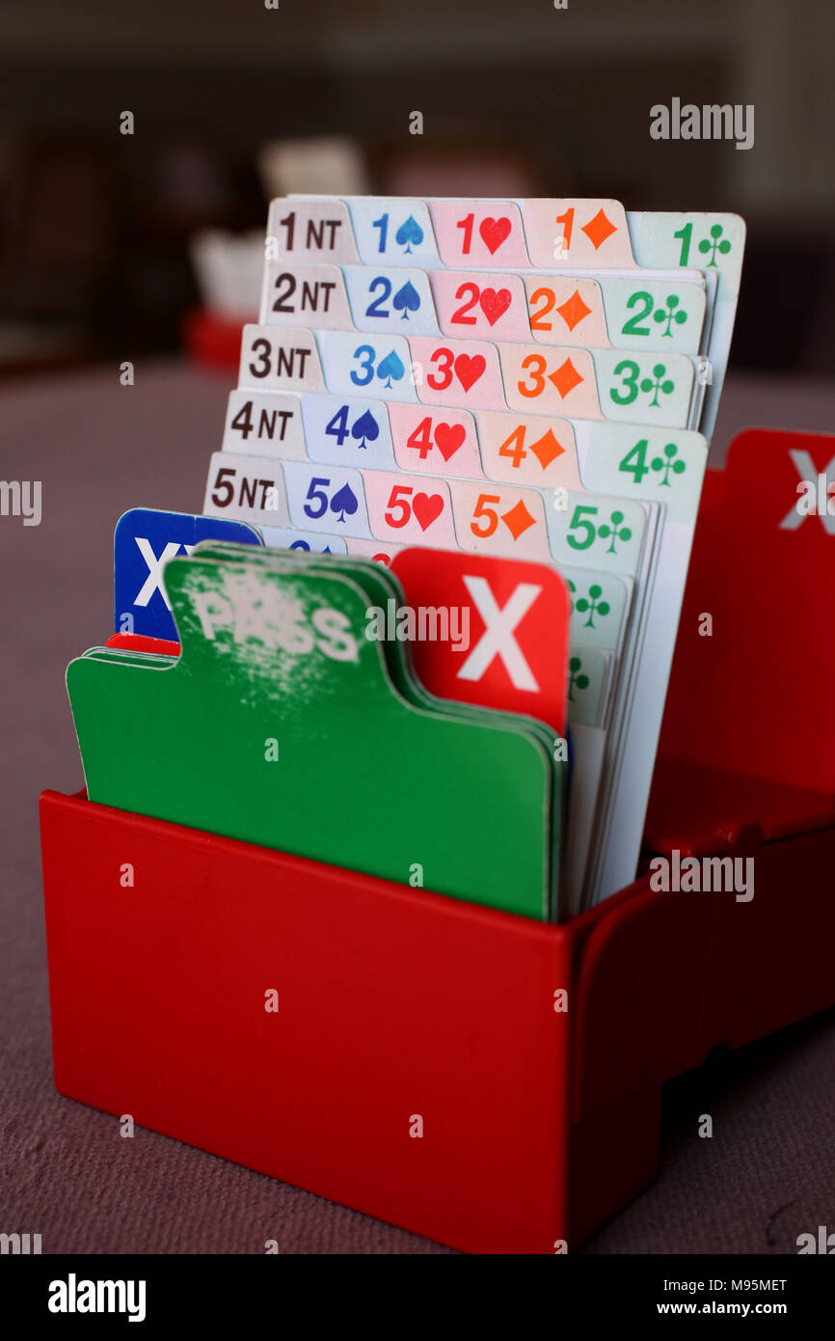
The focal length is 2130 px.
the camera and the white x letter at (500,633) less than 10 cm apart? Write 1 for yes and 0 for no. 0
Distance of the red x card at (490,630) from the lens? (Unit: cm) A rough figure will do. 24
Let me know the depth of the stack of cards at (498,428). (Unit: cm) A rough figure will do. 26
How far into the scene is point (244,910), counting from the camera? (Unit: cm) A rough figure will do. 25
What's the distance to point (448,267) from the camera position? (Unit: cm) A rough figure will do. 27
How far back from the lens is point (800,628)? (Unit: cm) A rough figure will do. 29
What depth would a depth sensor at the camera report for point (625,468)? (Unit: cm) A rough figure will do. 25
